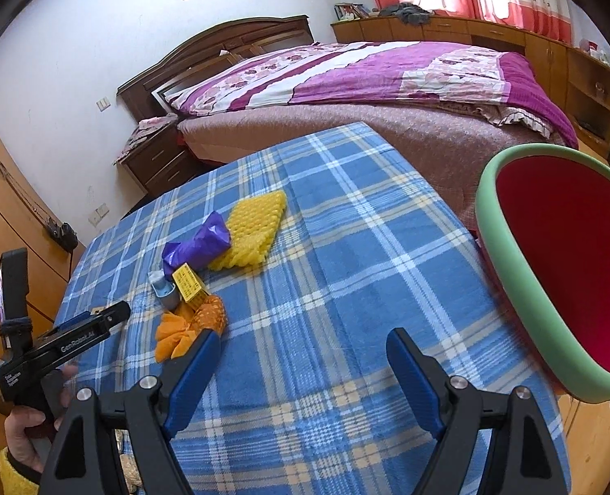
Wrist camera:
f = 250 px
In this photo, of the spot at (423, 166) and the spot at (374, 344), the more distant one is the spot at (423, 166).
In this photo, of the spot at (238, 306) and the spot at (279, 430), the more distant one is the spot at (238, 306).
In this photo, of the spot at (490, 182) and the spot at (451, 399), the more distant one is the spot at (490, 182).
The spot at (279, 77) sits 1230 mm from the camera.
From the spot at (238, 306) to the spot at (279, 77) it is 1488 mm.
